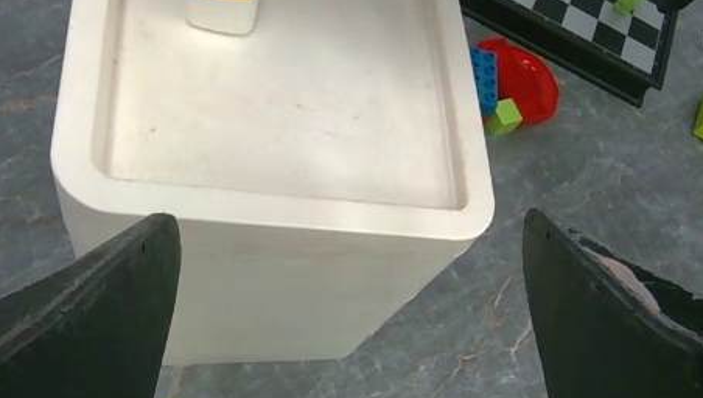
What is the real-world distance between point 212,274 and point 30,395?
0.795ft

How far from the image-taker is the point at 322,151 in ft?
1.05

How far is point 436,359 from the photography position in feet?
1.79

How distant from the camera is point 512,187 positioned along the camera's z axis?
633 mm

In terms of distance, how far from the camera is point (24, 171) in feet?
1.73

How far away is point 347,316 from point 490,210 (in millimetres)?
132

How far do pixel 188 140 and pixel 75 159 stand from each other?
63 mm

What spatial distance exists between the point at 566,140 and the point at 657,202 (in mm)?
108

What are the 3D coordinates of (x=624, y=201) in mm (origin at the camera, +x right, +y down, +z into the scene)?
(268, 2, 659)

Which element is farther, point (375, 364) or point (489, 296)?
point (489, 296)

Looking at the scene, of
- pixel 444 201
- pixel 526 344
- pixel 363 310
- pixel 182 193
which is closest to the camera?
pixel 182 193

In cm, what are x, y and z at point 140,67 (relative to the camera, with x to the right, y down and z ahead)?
(-10.0, -6.2, 31.5)

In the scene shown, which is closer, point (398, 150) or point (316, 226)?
point (316, 226)

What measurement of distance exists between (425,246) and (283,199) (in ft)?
0.24

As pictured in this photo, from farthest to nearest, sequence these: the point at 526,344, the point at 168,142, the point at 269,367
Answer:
the point at 526,344, the point at 269,367, the point at 168,142

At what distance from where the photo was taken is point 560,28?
0.69 metres

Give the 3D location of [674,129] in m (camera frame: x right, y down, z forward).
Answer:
(0.348, -0.075, 0.717)

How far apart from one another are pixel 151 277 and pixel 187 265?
0.18 metres

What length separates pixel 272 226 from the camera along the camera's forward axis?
0.27 m

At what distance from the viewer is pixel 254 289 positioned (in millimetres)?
349

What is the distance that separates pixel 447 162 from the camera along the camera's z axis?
1.102 feet

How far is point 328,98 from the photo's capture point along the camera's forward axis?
1.098 feet

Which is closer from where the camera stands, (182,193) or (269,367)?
(182,193)
